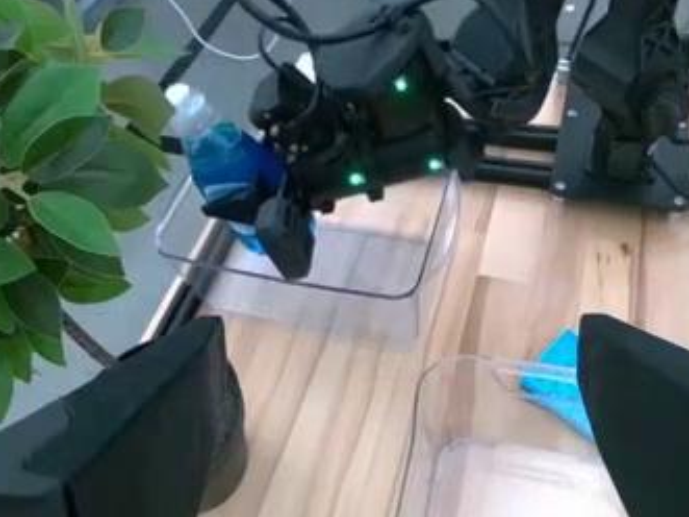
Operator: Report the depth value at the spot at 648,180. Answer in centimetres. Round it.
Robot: 63
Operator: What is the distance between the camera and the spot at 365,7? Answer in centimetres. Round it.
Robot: 241
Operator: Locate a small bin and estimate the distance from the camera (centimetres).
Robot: 363,249, 66 centimetres
